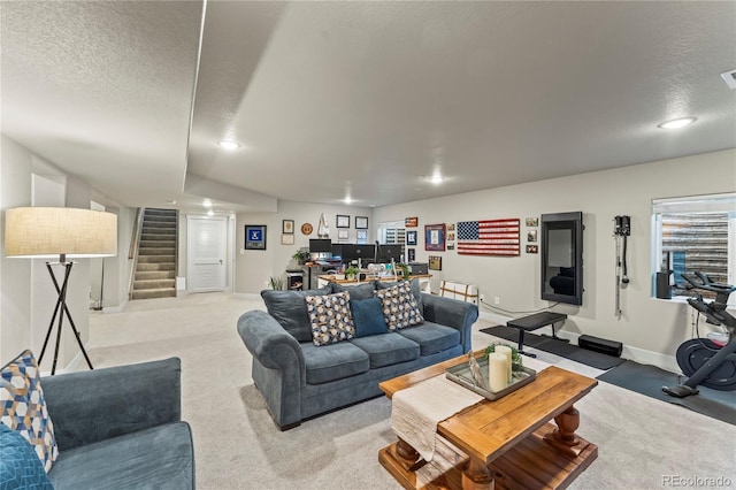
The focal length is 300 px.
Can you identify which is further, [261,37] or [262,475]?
[262,475]

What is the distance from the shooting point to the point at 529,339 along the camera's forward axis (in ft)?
14.2

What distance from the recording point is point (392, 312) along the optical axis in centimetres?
321

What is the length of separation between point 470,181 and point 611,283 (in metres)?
2.27

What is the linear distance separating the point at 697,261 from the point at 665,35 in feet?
11.0

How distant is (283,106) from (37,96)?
1.25 metres

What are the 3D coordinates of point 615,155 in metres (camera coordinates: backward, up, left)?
(-3.30, 0.97, -2.70)

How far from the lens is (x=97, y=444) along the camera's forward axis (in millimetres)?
1368

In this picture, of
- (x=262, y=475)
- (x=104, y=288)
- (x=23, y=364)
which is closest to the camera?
(x=23, y=364)

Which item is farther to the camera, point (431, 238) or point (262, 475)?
point (431, 238)

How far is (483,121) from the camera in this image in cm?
241

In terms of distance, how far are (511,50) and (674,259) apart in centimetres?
372

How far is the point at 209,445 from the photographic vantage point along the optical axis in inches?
80.4

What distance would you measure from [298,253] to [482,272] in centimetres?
414

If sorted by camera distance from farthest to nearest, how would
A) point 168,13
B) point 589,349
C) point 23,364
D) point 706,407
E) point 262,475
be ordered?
1. point 589,349
2. point 706,407
3. point 262,475
4. point 23,364
5. point 168,13

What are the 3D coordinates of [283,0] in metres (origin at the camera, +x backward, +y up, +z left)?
(-1.21, 0.97, 0.34)

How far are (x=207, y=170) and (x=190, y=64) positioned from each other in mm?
3441

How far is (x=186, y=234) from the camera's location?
7773mm

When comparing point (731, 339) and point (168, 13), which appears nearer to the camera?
point (168, 13)

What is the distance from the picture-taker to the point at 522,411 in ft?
5.32

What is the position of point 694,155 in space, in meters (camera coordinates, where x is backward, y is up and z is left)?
(-3.26, 0.96, -3.50)

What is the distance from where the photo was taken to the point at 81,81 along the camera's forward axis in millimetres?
1312

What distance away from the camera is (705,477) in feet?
5.97
